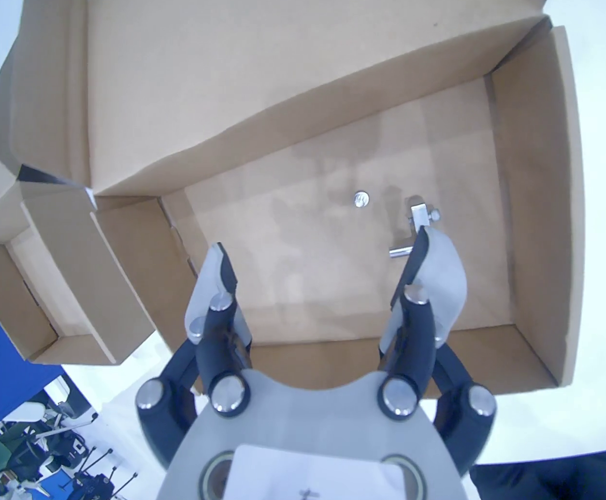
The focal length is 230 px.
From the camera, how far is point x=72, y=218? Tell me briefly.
Roughly 254 mm from the viewpoint.
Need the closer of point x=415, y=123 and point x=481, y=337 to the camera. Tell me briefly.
That would be point x=415, y=123.
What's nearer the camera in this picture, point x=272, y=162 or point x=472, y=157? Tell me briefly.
That's point x=472, y=157.
